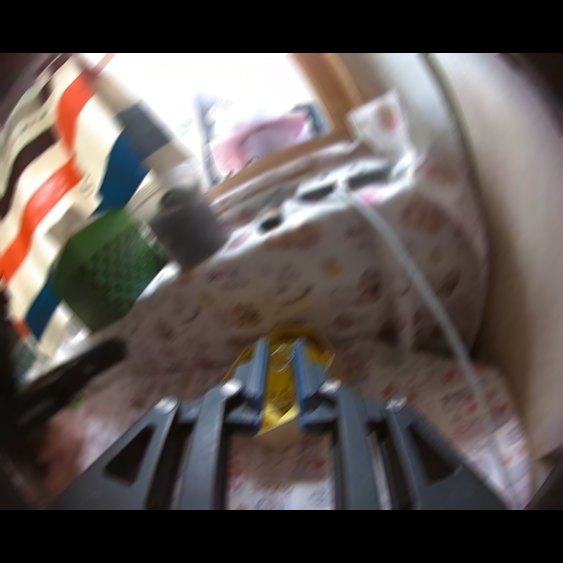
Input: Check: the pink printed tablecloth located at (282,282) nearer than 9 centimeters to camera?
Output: No.
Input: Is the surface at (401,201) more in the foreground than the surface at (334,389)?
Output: No.
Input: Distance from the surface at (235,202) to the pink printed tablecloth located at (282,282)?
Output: About 14.4 centimeters apart.
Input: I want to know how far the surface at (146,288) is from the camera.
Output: The camera is 26.1 centimeters from the surface at (146,288).
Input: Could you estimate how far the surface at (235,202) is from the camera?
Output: Estimated at 26.3 centimeters.
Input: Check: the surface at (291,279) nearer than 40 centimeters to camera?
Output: Yes.
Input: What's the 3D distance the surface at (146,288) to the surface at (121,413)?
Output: Just about 26.3 centimeters.
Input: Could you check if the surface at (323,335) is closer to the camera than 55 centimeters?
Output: Yes.
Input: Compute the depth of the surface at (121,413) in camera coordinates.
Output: The depth is 27.6 centimeters.
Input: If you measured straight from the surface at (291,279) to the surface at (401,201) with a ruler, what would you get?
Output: About 11.4 centimeters.
